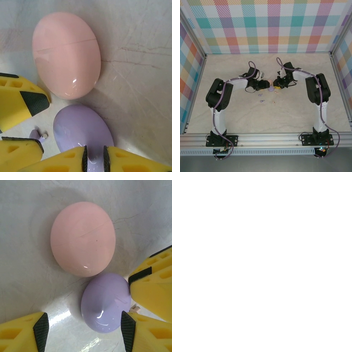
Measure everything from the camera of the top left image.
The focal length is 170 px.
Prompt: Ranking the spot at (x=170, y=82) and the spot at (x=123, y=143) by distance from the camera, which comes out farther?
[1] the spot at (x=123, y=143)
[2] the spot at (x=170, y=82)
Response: 1

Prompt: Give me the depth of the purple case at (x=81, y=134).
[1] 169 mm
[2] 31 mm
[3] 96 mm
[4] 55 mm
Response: 3

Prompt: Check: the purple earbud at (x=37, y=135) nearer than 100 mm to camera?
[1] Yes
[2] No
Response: 2

